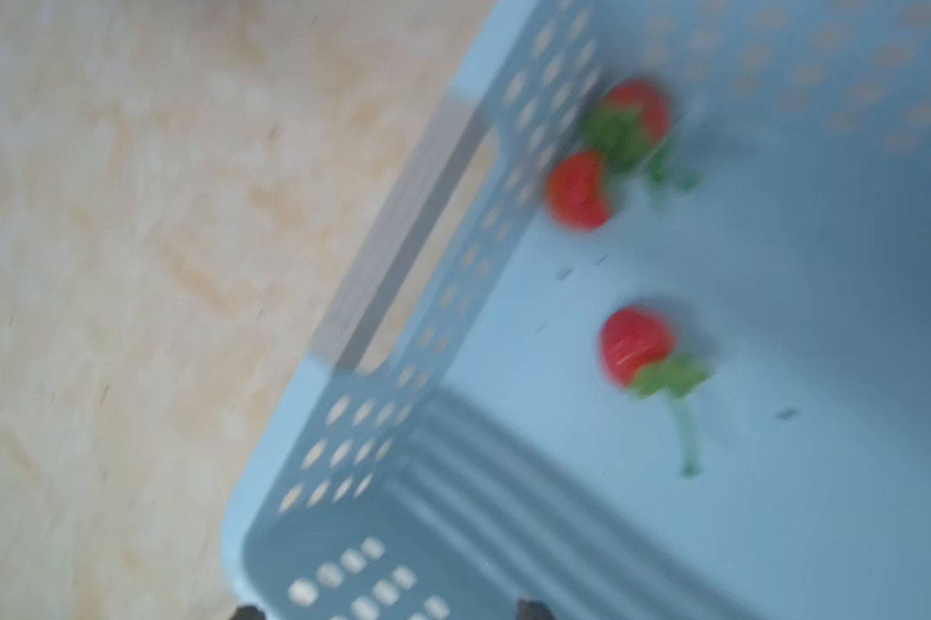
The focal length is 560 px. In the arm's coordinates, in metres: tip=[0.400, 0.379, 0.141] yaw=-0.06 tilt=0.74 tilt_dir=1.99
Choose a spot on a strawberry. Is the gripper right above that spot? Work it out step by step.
Strawberry: pixel (579, 200)
Going straight down, the gripper lands at: (527, 494)
Gap right in the image ≈ 0.024 m
Gap up in the image ≈ 0.098 m
Image right, in the arm's axes = (cos(yaw), sin(yaw)) = (cos(-0.06), sin(-0.06)) = (0.998, -0.060)
Image up, in the arm's axes = (-sin(yaw), cos(yaw)) = (0.060, 0.998)
Move = gap right * image right + gap up * image up = 0.024 * (0.998, -0.060) + 0.098 * (0.060, 0.998) = (0.030, 0.096) m
Target = tip + move = (0.400, 0.379) + (0.030, 0.096) = (0.430, 0.475) m
Distance to move = sqrt(0.030^2 + 0.096^2) = 0.101 m
Lined up (within 0.02 m)? 0.101 >= 0.02, so no
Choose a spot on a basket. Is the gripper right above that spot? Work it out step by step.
Basket: pixel (918, 580)
Going straight down, the gripper lands at: (527, 494)
Gap right in the image ≈ 0.111 m
Gap up in the image ≈ -0.015 m
Image right, in the arm's axes = (cos(yaw), sin(yaw)) = (cos(-0.06), sin(-0.06)) = (0.998, -0.060)
Image up, in the arm's axes = (-sin(yaw), cos(yaw)) = (0.060, 0.998)
Move = gap right * image right + gap up * image up = 0.111 * (0.998, -0.060) + (-0.015) * (0.060, 0.998) = (0.110, -0.022) m
Target = tip + move = (0.400, 0.379) + (0.110, -0.022) = (0.510, 0.357) m
Distance to move = sqrt(0.110^2 + (-0.022)^2) = 0.112 m
Lined up (within 0.02 m)? 0.112 >= 0.02, so no
